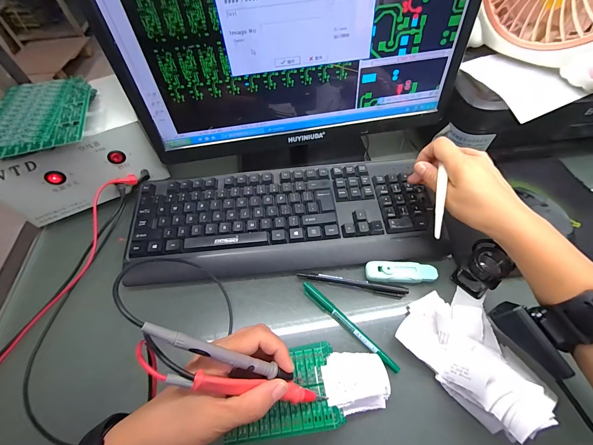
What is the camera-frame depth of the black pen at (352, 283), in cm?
35.0
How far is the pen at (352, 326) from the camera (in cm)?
32.1
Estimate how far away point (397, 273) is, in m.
0.35
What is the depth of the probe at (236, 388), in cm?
22.3
